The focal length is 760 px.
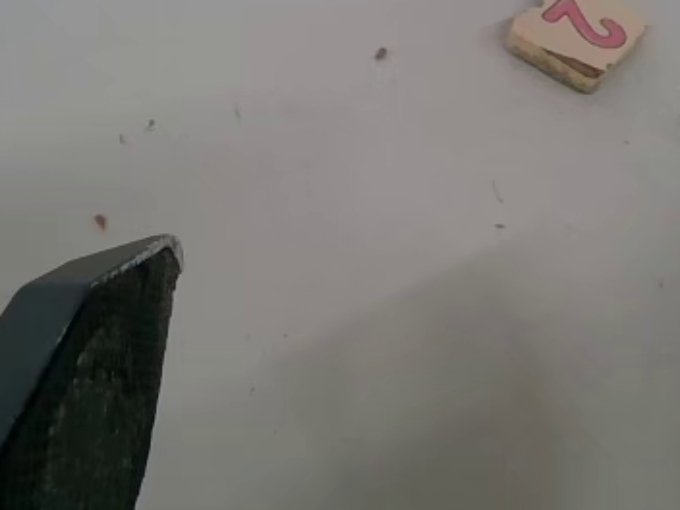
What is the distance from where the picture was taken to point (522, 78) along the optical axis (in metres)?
0.176

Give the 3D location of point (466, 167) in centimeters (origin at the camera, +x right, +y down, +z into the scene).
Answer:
(2.7, -1.8, 15.8)

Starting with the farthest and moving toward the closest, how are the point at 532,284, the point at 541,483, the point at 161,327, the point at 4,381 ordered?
the point at 532,284 > the point at 541,483 > the point at 161,327 > the point at 4,381

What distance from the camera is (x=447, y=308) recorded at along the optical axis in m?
0.138

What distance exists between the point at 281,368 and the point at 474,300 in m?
0.037

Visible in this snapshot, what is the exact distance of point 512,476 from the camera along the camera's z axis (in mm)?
122

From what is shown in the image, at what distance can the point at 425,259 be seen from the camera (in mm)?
143

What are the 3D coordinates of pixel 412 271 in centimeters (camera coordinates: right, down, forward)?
(1.3, 0.3, 14.1)

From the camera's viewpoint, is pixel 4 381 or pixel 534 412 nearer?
pixel 4 381

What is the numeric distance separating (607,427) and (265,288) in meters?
0.062

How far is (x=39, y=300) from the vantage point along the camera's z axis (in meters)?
0.075

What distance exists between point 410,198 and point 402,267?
1.7 centimetres

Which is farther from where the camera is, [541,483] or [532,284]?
[532,284]

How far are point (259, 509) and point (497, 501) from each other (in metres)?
0.036

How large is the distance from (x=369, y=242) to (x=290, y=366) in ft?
0.096

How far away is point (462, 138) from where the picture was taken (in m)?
0.163

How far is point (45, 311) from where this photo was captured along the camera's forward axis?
0.073 metres

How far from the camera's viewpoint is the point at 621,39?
184 mm

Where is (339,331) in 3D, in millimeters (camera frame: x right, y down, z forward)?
(0, 13, 133)

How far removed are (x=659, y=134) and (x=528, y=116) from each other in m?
0.031

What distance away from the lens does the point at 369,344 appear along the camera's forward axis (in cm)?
13.2

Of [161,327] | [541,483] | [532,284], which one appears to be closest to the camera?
[161,327]

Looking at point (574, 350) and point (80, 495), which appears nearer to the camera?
point (80, 495)
